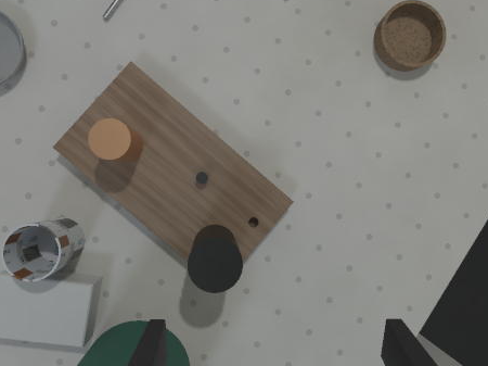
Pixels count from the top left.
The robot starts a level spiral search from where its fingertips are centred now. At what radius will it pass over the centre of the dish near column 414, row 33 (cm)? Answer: 23.0 centimetres
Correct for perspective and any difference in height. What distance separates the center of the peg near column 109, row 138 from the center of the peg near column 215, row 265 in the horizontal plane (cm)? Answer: 10.3 centimetres
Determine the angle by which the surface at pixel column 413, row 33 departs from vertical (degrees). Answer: 90°
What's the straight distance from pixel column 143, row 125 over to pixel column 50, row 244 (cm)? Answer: 11.9 centimetres
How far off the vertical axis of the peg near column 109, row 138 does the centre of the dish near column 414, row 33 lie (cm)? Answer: 24.9 centimetres
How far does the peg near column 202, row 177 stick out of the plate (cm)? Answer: 0.9 centimetres
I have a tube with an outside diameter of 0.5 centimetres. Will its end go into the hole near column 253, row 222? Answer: yes
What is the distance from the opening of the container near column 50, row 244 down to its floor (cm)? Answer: 4.5 centimetres
